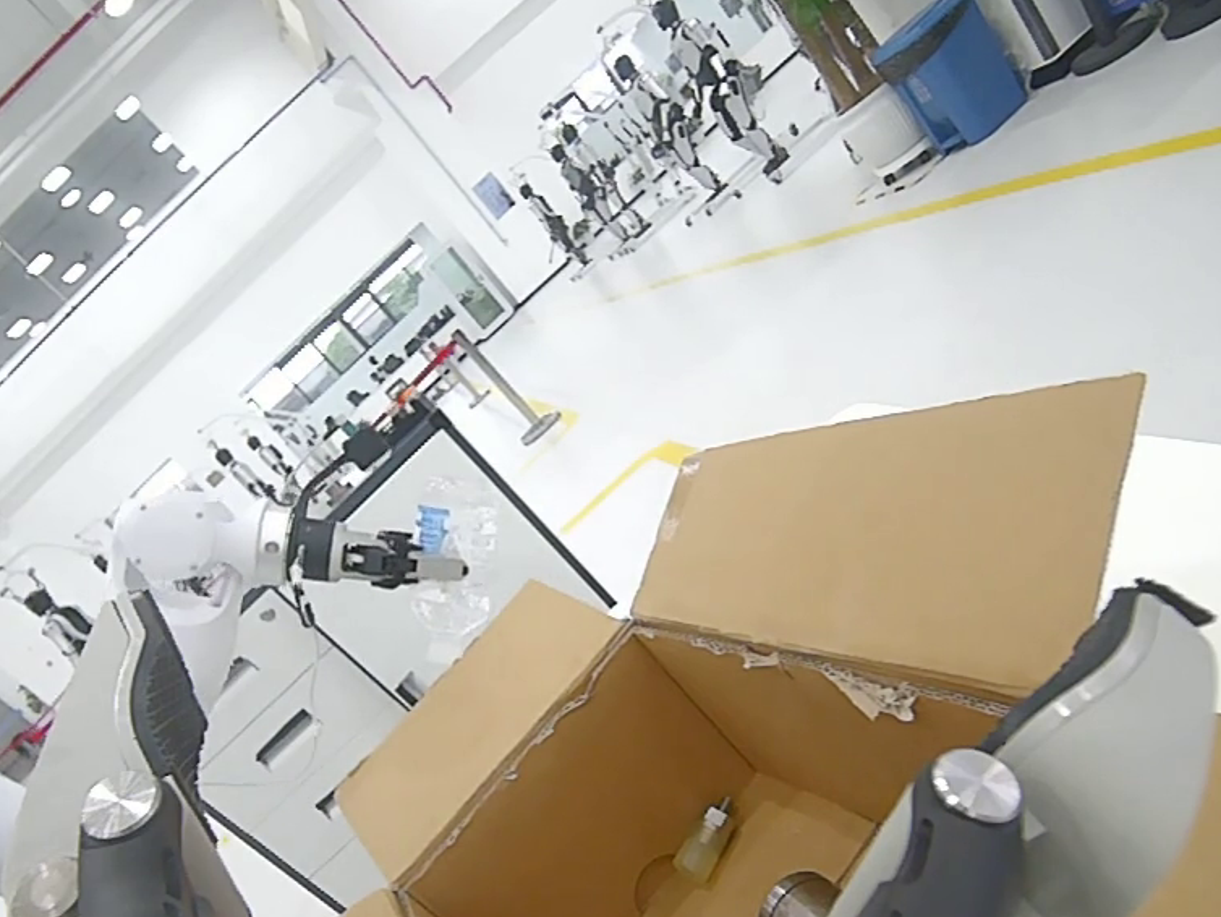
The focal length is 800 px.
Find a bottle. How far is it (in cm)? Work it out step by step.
Pixel: (701, 853)
Opposite edges: (688, 876), (726, 801)
Size in the image = sqrt((726 - 688)^2 + (876 - 801)^2) = 84 px
Real size ≈ 5.4 cm
Distance from the camera = focal length * real size / size in the image = 800 * 5.4 / 84 = 51.4 cm
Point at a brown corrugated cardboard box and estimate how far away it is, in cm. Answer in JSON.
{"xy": [846, 603], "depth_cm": 35.9}
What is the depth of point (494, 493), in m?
1.136
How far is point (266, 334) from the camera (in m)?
5.727
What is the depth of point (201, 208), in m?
5.611
